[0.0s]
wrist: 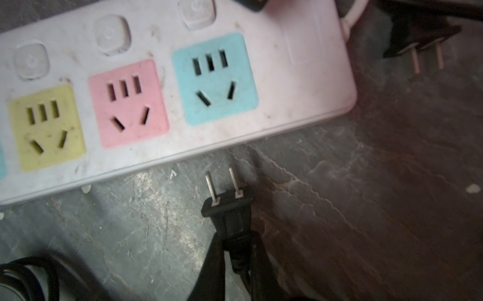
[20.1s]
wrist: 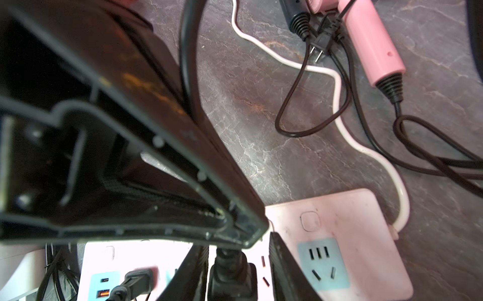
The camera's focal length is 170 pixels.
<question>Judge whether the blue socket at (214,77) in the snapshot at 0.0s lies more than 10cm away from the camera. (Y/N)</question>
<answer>N</answer>
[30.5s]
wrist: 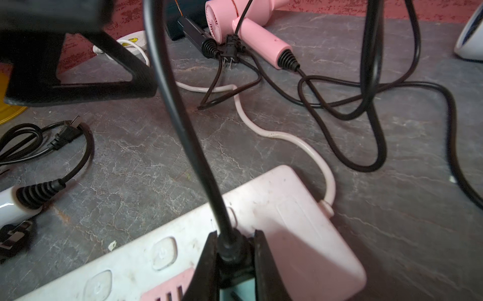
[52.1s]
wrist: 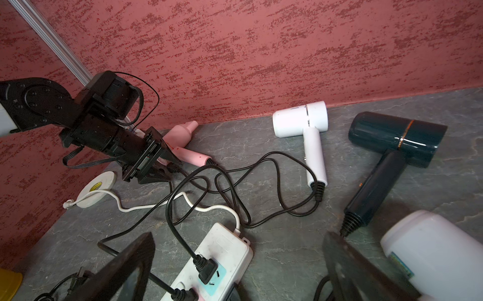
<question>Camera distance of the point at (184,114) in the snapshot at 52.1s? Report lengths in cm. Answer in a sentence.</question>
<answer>From where the picture was taken, the point at (184,114) in the snapshot at 52.1s is about 66.0cm away.</answer>
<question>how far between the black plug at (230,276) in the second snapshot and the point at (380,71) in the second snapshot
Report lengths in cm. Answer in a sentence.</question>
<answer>The actual distance between the black plug at (230,276) in the second snapshot and the point at (380,71) in the second snapshot is close to 24.3cm.</answer>
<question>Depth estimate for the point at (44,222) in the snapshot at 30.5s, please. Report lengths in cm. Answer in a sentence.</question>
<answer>The distance between the camera and the point at (44,222) in the snapshot at 30.5s comes out to 17.2cm.</answer>
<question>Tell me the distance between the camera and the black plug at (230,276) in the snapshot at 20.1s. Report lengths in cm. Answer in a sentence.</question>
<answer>The distance between the camera and the black plug at (230,276) in the snapshot at 20.1s comes out to 7.5cm.</answer>
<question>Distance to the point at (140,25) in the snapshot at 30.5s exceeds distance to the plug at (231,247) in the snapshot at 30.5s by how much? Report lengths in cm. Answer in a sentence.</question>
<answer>The point at (140,25) in the snapshot at 30.5s sits deeper in the scene than the plug at (231,247) in the snapshot at 30.5s, by 45.4cm.</answer>
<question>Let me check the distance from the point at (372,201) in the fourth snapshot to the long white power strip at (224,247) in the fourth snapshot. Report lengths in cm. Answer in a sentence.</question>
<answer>In the real scene, the point at (372,201) in the fourth snapshot and the long white power strip at (224,247) in the fourth snapshot are separated by 23.1cm, point to point.</answer>
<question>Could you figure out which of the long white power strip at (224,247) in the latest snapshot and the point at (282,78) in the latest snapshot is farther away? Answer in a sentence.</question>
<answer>When the long white power strip at (224,247) in the latest snapshot and the point at (282,78) in the latest snapshot are compared by camera distance, the farther is the point at (282,78) in the latest snapshot.</answer>
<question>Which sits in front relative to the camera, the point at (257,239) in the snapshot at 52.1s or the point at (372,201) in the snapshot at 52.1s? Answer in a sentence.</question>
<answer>Comparing the point at (257,239) in the snapshot at 52.1s with the point at (372,201) in the snapshot at 52.1s, the nearer to the camera is the point at (372,201) in the snapshot at 52.1s.</answer>
